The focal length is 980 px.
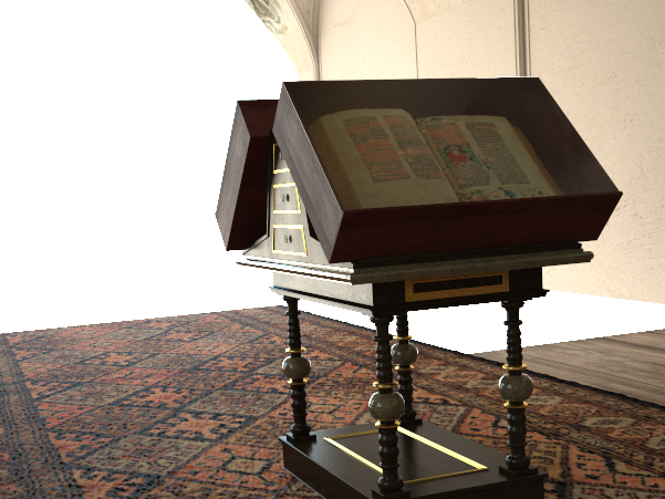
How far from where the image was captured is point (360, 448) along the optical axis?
493 centimetres

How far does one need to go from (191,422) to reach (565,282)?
25.4ft

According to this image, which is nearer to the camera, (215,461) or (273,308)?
(215,461)

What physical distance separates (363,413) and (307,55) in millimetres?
15561

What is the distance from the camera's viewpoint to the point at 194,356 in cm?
937

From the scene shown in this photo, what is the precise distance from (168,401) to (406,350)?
2.62 metres

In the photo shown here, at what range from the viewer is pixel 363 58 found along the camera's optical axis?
1883 centimetres

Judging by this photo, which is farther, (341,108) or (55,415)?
(55,415)

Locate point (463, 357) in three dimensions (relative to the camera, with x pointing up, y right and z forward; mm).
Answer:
(-937, 1127, 8429)

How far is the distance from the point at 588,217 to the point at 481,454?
1308 millimetres

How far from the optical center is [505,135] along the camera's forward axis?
13.8 ft

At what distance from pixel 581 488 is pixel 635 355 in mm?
3809

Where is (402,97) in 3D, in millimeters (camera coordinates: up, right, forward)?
(643, 297, 4253)

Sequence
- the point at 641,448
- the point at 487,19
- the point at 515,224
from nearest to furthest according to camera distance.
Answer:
the point at 515,224 → the point at 641,448 → the point at 487,19

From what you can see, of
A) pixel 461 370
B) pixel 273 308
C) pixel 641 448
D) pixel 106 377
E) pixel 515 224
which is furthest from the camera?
pixel 273 308

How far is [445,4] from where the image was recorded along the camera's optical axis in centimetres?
1549

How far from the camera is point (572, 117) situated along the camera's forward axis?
41.9 feet

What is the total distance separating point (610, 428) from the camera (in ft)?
18.8

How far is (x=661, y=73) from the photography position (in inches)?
440

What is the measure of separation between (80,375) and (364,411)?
10.7ft

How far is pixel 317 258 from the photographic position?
4214mm

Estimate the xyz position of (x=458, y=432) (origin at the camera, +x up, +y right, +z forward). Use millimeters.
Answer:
(-1101, 762, 5857)

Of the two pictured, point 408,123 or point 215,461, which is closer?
point 408,123
